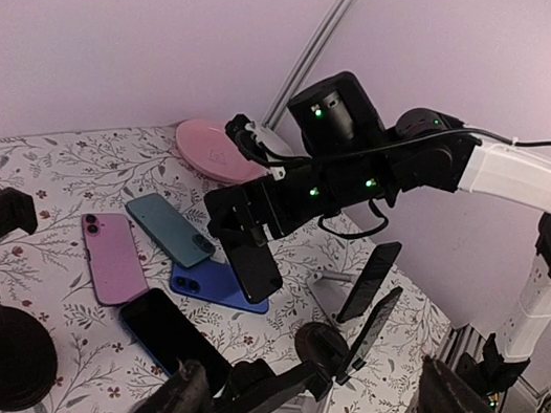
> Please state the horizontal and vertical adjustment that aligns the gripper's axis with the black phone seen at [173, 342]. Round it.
16 cm left, then 22 cm down
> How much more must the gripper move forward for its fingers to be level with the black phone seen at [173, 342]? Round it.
20 cm
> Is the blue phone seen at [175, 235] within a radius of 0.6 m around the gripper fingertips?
yes
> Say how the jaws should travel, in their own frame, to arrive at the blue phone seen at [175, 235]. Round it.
20 cm left, then 17 cm down, then 36 cm forward
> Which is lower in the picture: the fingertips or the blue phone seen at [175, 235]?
the fingertips
